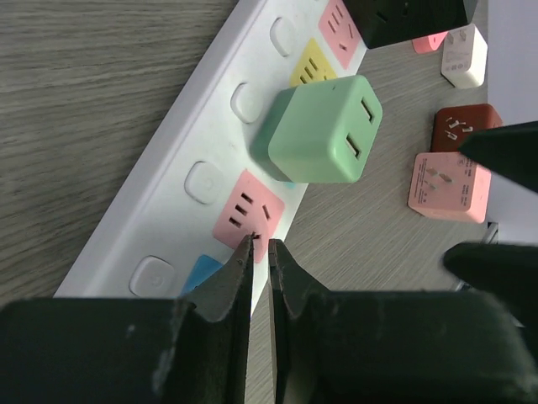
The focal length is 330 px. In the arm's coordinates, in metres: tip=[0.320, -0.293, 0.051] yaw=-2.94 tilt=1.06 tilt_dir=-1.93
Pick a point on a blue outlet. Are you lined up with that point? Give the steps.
Blue outlet: pixel (206, 265)
Spot straight below the gripper: (213, 235)
Error right in the image ~ -0.024 m
Error up in the image ~ -0.007 m
Image right, in the arm's axes = (cos(yaw), sin(yaw)) = (cos(-2.94), sin(-2.94)) = (-0.980, -0.200)
Image up, in the arm's axes = (-sin(yaw), cos(yaw)) = (0.200, -0.980)
Move = error right * image right + error up * image up = -0.024 * (-0.980, -0.200) + (-0.007) * (0.200, -0.980) = (0.022, 0.012) m
New position = tip + move = (0.320, -0.293) + (0.022, 0.012) = (0.342, -0.281) m
Length of the move = sqrt(0.022**2 + 0.012**2) = 0.025 m
Lined up (within 0.02 m)? 0.025 >= 0.02, so no
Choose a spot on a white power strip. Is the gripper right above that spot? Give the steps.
White power strip: pixel (148, 241)
Spot straight below the gripper: (213, 235)
Error right in the image ~ -0.049 m
Error up in the image ~ 0.005 m
Image right, in the arm's axes = (cos(yaw), sin(yaw)) = (cos(-2.94), sin(-2.94)) = (-0.980, -0.200)
Image up, in the arm's axes = (-sin(yaw), cos(yaw)) = (0.200, -0.980)
Move = error right * image right + error up * image up = -0.049 * (-0.980, -0.200) + 0.005 * (0.200, -0.980) = (0.049, 0.005) m
New position = tip + move = (0.320, -0.293) + (0.049, 0.005) = (0.369, -0.288) m
Length of the move = sqrt(0.049**2 + 0.005**2) = 0.049 m
Lined up (within 0.02 m)? 0.049 >= 0.02, so no
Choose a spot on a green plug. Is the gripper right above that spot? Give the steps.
Green plug: pixel (318, 130)
Spot straight below the gripper: (213, 235)
Error right in the image ~ 0.001 m
Error up in the image ~ 0.047 m
Image right, in the arm's axes = (cos(yaw), sin(yaw)) = (cos(-2.94), sin(-2.94)) = (-0.980, -0.200)
Image up, in the arm's axes = (-sin(yaw), cos(yaw)) = (0.200, -0.980)
Move = error right * image right + error up * image up = 0.001 * (-0.980, -0.200) + 0.047 * (0.200, -0.980) = (0.008, -0.046) m
New position = tip + move = (0.320, -0.293) + (0.008, -0.046) = (0.328, -0.339) m
Length of the move = sqrt(0.008**2 + (-0.046)**2) = 0.047 m
Lined up (within 0.02 m)? 0.047 >= 0.02, so no
